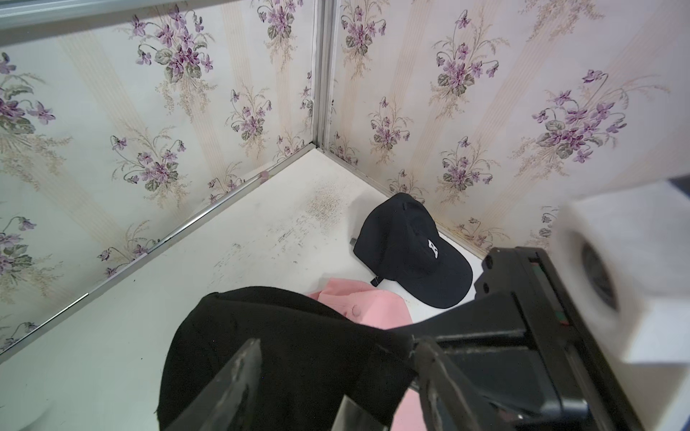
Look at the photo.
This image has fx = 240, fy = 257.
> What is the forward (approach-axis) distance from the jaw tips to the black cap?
13.2 inches
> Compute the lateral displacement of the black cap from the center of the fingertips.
Right: 4.7 inches
